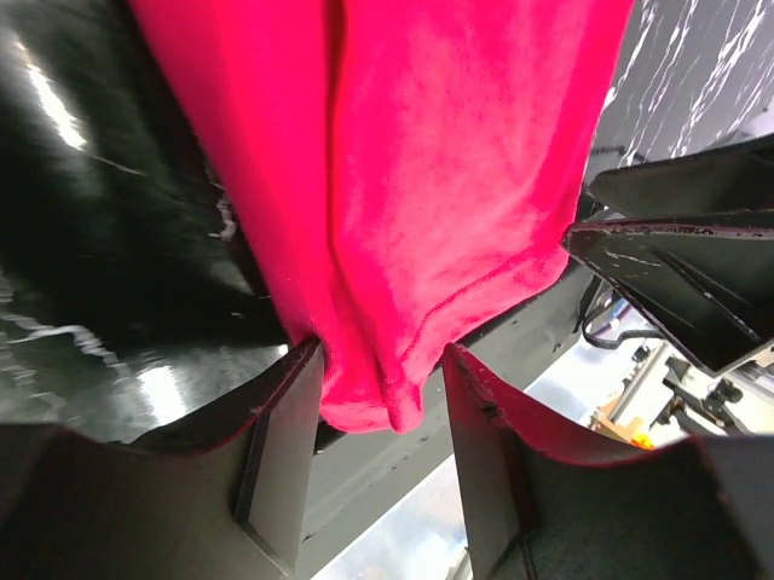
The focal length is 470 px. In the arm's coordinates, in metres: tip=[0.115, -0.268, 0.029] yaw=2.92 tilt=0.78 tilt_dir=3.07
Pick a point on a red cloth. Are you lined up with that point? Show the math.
Red cloth: at (396, 144)
Going straight down, the gripper lands at: (367, 342)
Error right in the image ≈ 0.021 m
Error up in the image ≈ 0.058 m
Image right, in the arm's axes = (cos(yaw), sin(yaw)) = (cos(2.92), sin(2.92)) = (-0.976, 0.220)
Image up, in the arm's axes = (-sin(yaw), cos(yaw)) = (-0.220, -0.976)
Move = error right × image right + error up × image up = 0.021 × (-0.976, 0.220) + 0.058 × (-0.220, -0.976) = (-0.033, -0.052) m
Target = tip + move = (0.115, -0.268) + (-0.033, -0.052) = (0.082, -0.320) m
Distance to move = √((-0.033)² + (-0.052)²) = 0.062 m
Lined up (within 0.02 m)? 0.062 ≥ 0.02, so no
